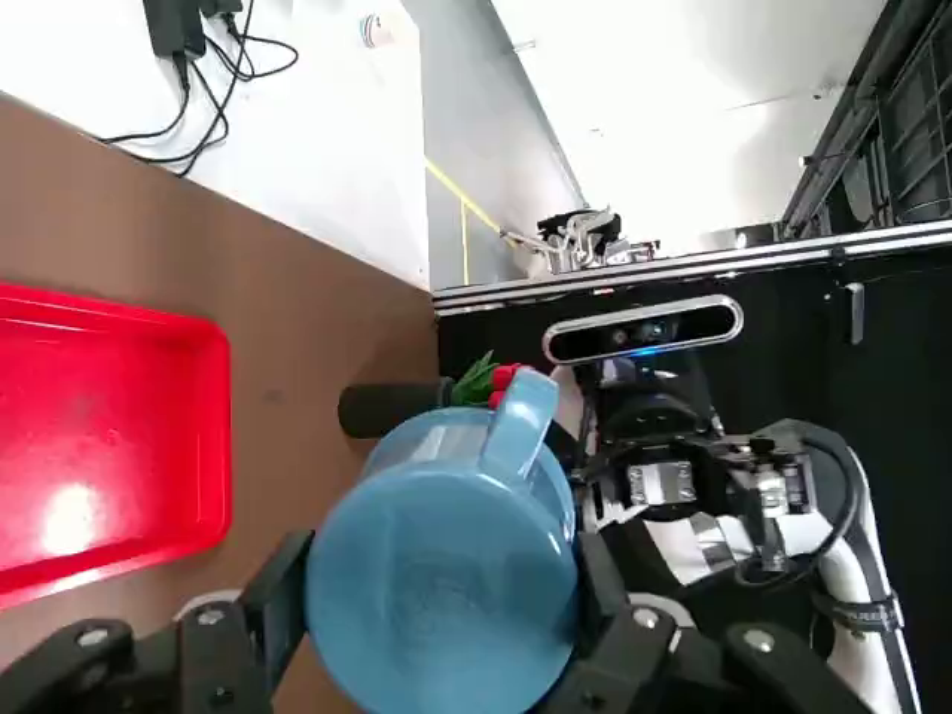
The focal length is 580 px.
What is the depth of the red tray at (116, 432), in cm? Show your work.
Real size ≈ 26.0 cm
Opposite edges: (115, 304), (115, 573)
Size in pixels = 573 − 304 = 269 px
Distance from the camera = focal length × real size ÷ size in pixels = 580 × 26.0 ÷ 269 = 56.1 cm
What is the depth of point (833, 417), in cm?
107.0
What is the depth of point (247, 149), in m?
0.813
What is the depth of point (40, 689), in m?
0.085
